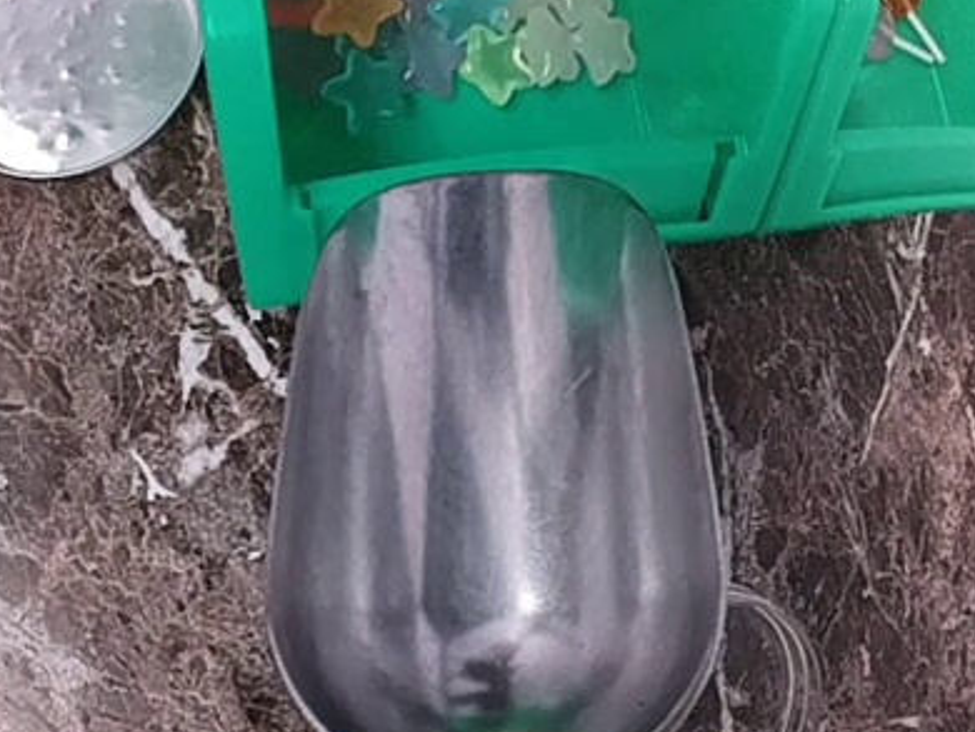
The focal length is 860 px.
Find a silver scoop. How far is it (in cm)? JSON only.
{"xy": [498, 578], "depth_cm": 9.4}
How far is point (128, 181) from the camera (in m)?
0.226
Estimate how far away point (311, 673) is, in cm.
9.3
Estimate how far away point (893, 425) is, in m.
0.329
